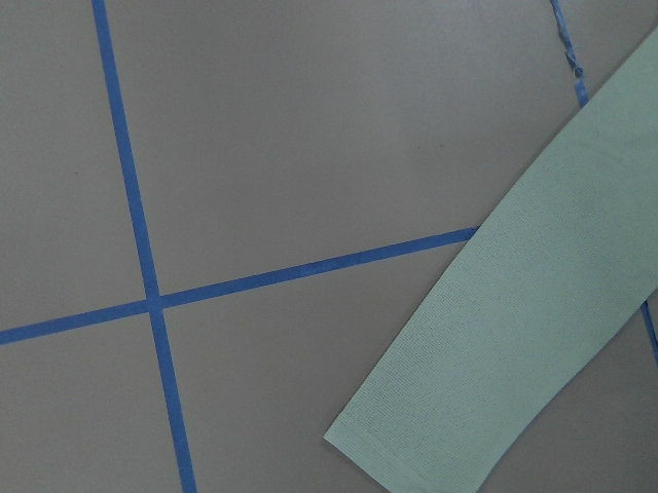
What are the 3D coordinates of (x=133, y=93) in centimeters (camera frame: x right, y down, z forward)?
(-16.0, -12.7, 39.0)

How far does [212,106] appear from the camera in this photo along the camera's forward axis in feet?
1.300

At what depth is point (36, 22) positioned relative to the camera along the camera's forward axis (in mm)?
389

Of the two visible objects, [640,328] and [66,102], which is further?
[640,328]

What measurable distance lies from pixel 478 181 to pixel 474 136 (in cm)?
4.1

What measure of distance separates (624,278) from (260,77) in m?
0.360

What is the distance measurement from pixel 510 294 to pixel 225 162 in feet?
0.858

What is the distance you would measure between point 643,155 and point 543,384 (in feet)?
0.754

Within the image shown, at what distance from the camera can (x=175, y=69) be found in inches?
15.62

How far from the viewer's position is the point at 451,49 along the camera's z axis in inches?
16.87

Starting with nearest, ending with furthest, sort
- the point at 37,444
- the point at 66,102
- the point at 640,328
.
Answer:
the point at 37,444 → the point at 66,102 → the point at 640,328

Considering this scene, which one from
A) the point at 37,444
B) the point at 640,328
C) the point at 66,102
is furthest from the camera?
the point at 640,328

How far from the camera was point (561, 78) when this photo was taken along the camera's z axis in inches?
17.22

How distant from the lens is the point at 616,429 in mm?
398

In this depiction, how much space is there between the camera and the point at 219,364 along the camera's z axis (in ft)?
1.214

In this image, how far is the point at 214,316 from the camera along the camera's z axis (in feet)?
1.228

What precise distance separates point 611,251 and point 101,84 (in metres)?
0.455

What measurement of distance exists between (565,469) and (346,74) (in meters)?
0.377

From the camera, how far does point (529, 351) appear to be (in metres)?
0.399

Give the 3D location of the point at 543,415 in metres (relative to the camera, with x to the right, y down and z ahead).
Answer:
(0.176, 0.137, 0.394)

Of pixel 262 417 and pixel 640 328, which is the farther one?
pixel 640 328

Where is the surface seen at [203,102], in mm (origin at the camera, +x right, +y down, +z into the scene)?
(-105, -122, 396)

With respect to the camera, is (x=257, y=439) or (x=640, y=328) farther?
(x=640, y=328)
